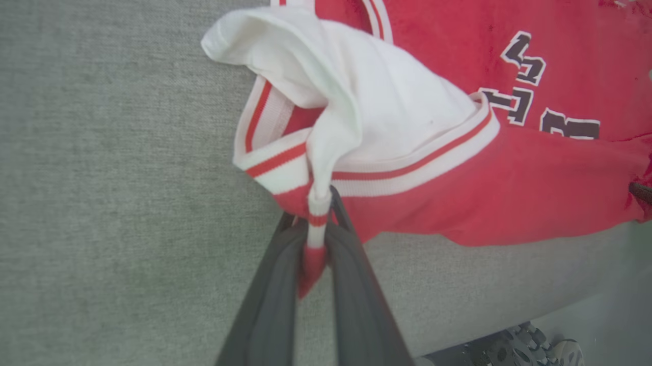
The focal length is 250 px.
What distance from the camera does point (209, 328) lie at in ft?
0.399

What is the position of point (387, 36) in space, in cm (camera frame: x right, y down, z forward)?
(3.4, -7.5, 13.7)

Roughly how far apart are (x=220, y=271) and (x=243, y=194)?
39 mm

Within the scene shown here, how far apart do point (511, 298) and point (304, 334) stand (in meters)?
0.157

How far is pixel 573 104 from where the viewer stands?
19.3 cm

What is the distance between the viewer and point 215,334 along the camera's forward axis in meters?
0.122

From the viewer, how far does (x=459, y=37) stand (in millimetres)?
161

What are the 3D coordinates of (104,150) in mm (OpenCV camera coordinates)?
(-95, -10, 106)

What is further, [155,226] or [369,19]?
[369,19]

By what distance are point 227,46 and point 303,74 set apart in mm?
39

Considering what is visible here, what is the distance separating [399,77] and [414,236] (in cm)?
9.8

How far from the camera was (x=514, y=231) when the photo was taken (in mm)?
170

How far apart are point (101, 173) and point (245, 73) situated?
78 mm

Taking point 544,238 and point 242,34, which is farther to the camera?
point 544,238

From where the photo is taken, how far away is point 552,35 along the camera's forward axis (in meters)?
0.190

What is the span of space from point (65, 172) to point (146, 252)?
0.047m

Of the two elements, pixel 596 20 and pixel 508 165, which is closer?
pixel 508 165

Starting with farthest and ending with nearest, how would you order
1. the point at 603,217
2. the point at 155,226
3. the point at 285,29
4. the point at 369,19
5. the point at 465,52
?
the point at 603,217
the point at 465,52
the point at 369,19
the point at 155,226
the point at 285,29

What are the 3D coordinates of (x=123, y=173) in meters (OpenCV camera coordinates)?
(-0.088, 0.000, 0.108)

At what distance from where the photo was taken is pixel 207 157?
118 millimetres

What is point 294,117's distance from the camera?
0.398 ft

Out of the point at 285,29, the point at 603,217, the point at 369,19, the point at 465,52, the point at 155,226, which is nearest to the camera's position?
the point at 285,29

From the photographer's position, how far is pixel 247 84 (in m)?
0.124
